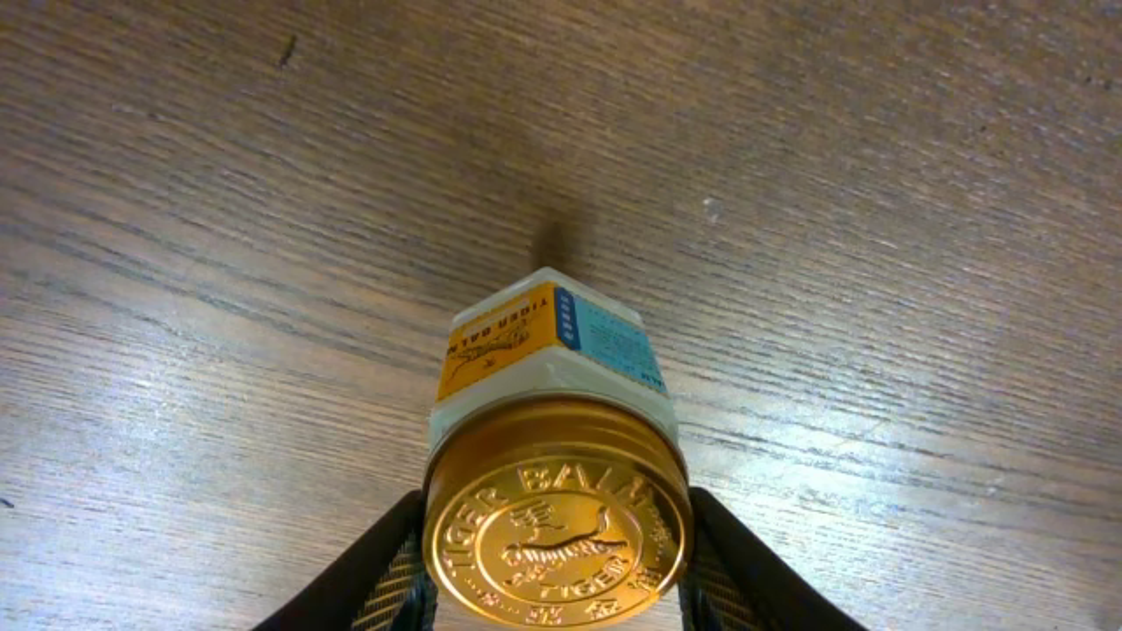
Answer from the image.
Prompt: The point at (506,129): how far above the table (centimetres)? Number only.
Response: 0.0

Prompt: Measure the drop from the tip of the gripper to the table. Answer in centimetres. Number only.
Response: 5.5

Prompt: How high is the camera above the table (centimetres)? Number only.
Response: 12.7

